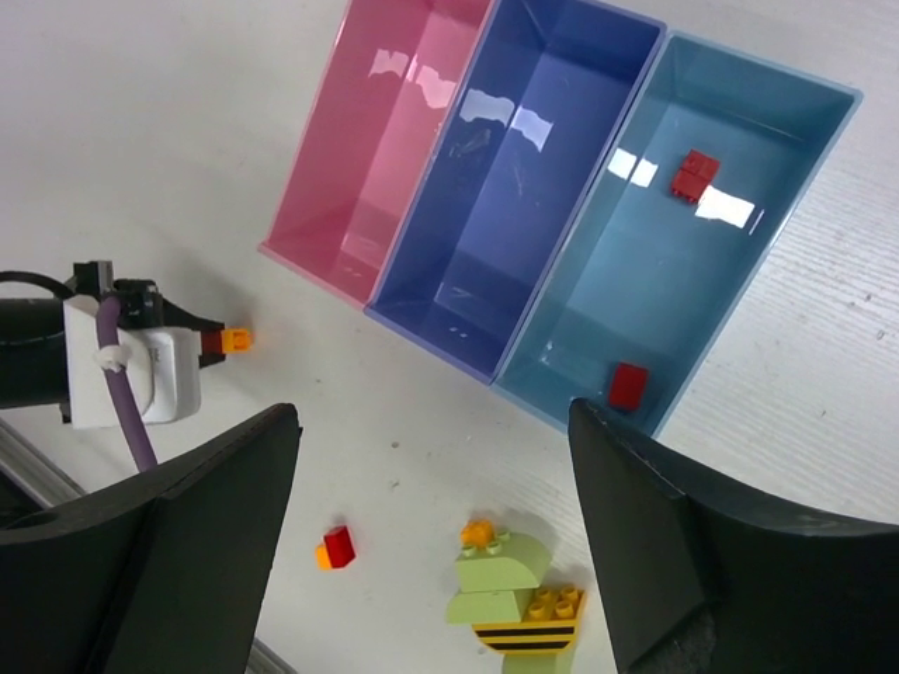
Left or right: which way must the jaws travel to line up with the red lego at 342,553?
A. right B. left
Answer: B. left
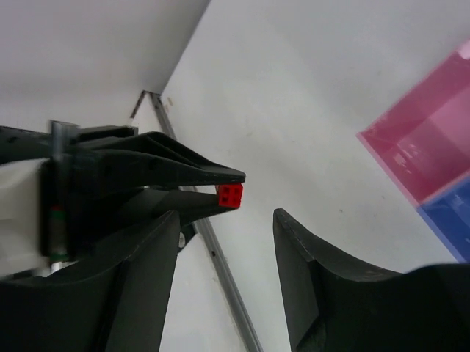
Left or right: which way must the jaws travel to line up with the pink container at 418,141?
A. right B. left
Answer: A. right
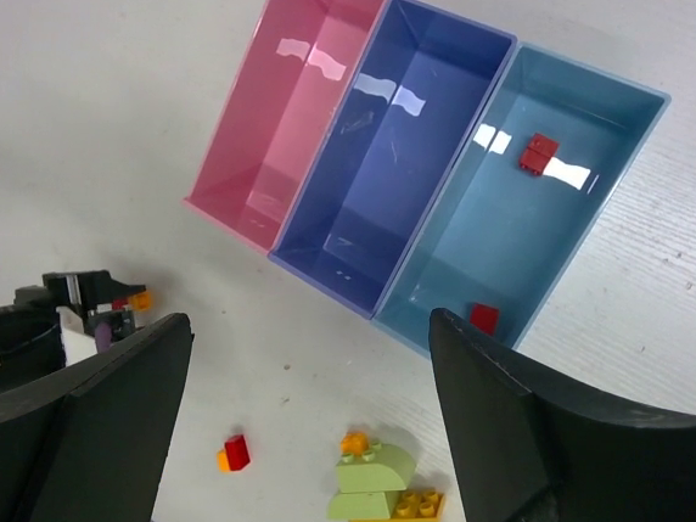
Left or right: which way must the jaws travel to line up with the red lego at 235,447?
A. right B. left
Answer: B. left
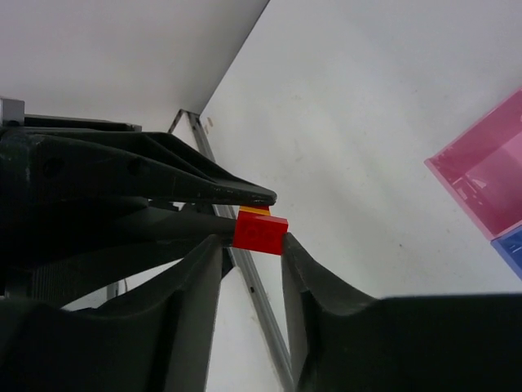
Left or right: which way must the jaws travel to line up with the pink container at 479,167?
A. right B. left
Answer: A. right
